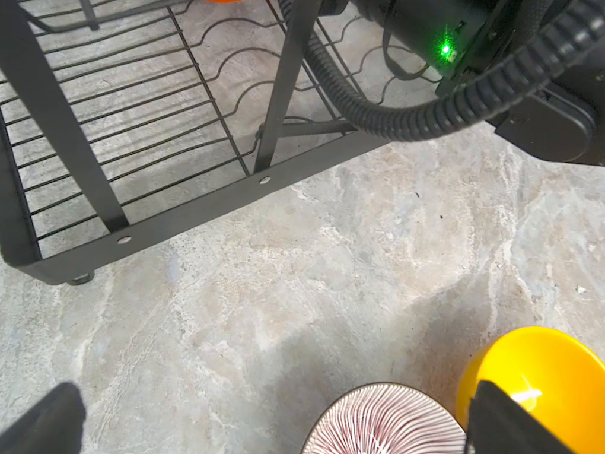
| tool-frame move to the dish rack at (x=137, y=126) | 4 inches left; 1 inch down; 10 inches forward |
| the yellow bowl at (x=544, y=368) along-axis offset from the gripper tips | 5 inches |
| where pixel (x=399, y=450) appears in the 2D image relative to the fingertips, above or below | below |
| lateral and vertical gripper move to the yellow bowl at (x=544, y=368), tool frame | 7 inches right; 6 inches down |
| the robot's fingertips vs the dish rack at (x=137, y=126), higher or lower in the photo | lower |
